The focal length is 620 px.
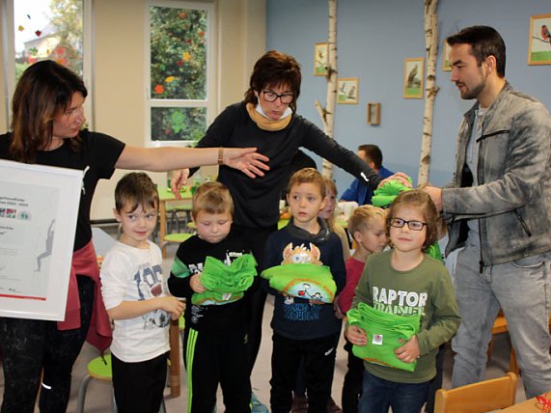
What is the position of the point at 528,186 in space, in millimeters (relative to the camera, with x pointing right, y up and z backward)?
(955, 74, -2355)

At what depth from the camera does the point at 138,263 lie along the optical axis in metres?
2.33

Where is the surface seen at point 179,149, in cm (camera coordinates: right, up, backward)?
(-37, 22, -246)

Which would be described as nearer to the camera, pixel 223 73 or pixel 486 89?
pixel 486 89

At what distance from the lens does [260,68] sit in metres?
2.65

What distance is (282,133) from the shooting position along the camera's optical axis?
9.19 feet

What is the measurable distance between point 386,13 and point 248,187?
4.33 meters

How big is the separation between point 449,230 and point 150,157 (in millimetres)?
1316

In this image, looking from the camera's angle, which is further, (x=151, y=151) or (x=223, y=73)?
(x=223, y=73)

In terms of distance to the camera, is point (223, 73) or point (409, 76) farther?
point (223, 73)

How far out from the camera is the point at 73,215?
2.04 meters

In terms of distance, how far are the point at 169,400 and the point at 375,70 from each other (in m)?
4.39

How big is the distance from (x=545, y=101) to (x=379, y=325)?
3334 millimetres

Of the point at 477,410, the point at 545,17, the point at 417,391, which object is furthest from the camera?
the point at 545,17

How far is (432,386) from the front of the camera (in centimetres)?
297

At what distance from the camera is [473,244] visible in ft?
8.59

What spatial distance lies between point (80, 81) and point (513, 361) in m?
3.02

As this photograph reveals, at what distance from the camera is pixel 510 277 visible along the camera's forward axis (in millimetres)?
2482

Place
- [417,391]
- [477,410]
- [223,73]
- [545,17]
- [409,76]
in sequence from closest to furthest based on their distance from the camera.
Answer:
[477,410] < [417,391] < [545,17] < [409,76] < [223,73]

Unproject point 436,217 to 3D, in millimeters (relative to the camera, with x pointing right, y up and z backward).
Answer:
(603, -42, -2332)

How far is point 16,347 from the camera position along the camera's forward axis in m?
2.09

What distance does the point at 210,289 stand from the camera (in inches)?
93.3

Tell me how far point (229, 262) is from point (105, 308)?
0.52m
